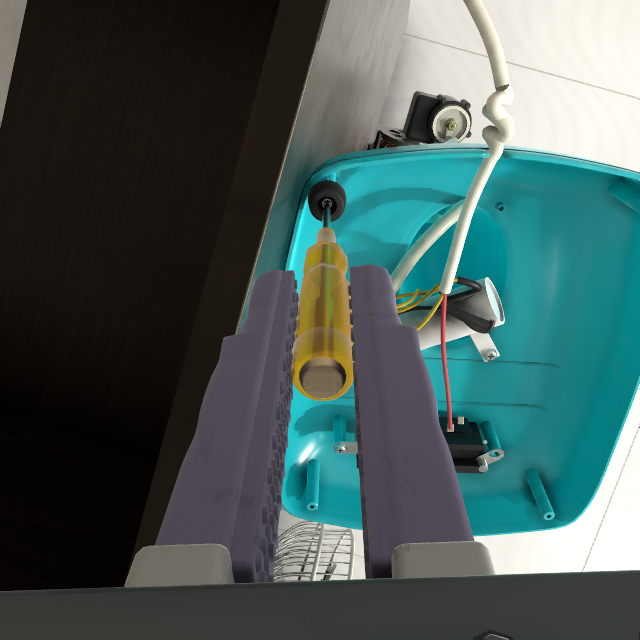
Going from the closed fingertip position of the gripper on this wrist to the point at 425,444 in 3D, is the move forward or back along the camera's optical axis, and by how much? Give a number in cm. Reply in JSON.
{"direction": "back", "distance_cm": 7.4}

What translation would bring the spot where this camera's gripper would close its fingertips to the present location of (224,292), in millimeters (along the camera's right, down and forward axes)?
(-39, -3, 61)

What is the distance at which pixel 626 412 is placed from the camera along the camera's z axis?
32.1cm

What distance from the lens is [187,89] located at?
48.0 cm

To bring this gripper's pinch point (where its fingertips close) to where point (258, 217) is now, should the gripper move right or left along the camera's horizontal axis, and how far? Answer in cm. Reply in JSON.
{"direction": "left", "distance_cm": 2.5}

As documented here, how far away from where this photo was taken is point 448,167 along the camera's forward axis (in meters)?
0.30

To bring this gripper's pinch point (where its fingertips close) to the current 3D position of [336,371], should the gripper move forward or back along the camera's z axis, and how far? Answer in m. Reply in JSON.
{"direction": "back", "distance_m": 0.037}

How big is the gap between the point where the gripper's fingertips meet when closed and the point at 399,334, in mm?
46

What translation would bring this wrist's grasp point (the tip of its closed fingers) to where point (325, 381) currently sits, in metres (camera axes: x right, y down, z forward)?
(0.000, 0.022, -0.036)

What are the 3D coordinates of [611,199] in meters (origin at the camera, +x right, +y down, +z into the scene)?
(0.152, -0.063, 0.301)

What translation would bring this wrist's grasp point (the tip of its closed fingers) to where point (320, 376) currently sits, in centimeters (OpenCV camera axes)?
(-0.1, 2.0, -3.7)

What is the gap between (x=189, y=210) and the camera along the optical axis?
19.36 inches

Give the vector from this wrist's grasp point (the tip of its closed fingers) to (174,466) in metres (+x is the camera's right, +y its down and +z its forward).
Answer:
(-0.062, 0.068, 0.072)

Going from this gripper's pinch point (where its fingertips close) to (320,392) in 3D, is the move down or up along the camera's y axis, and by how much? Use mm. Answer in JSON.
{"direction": "down", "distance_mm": 24}

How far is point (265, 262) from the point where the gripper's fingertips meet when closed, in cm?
8.2

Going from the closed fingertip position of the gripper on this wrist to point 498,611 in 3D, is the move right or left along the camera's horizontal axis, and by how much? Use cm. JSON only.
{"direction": "right", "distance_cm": 1.6}

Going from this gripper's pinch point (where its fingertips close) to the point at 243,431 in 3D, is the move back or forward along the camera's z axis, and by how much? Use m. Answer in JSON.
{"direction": "back", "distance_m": 0.068}
